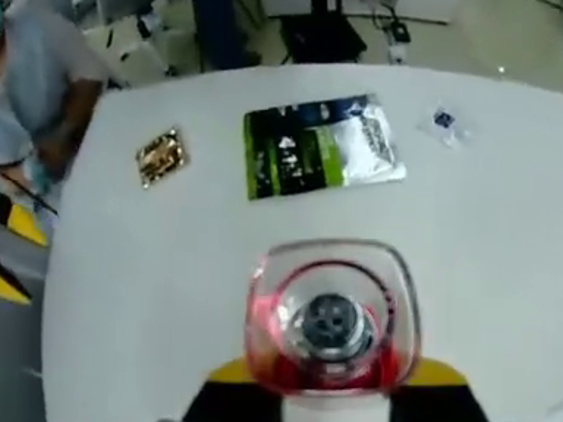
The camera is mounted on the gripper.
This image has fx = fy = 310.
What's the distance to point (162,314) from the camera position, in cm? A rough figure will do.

Depth: 27cm.

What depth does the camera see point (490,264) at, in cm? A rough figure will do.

25cm from the camera.

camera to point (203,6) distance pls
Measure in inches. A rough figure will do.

I'd estimate 47in.

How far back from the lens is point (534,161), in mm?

Around 282mm.

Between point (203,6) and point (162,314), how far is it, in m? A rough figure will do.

roughly 1.45m

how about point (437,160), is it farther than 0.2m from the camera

yep

